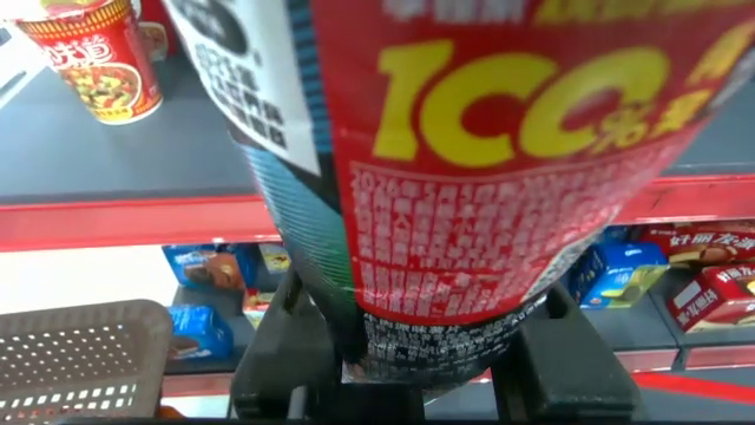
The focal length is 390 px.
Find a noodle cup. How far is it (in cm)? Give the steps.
Pixel: (87, 37)
Endpoints: (66, 81), (137, 21)
Apparent span = √((137 - 66)² + (81 - 21)²) = 93 px
Real span ≈ 7.2 cm
Distance = focal length × real span / apparent span = 390 × 7.2 / 93 = 30.2 cm
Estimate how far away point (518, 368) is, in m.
0.07
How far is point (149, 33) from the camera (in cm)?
38.3
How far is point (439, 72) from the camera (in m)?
0.03
